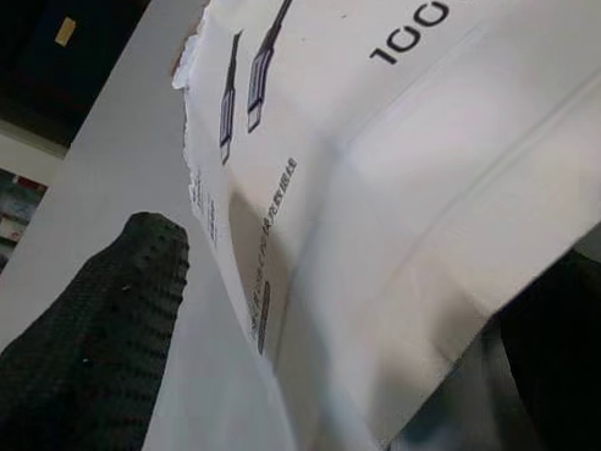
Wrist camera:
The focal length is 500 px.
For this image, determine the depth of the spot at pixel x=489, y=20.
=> 3.0 in
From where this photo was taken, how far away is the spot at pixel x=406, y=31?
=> 3.5 in
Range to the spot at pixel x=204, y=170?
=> 5.8 in
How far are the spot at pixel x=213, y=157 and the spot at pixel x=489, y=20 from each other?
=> 3.3 in
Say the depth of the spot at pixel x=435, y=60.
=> 3.2 in
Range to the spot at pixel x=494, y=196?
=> 2.5 in
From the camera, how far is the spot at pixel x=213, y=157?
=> 5.5 in
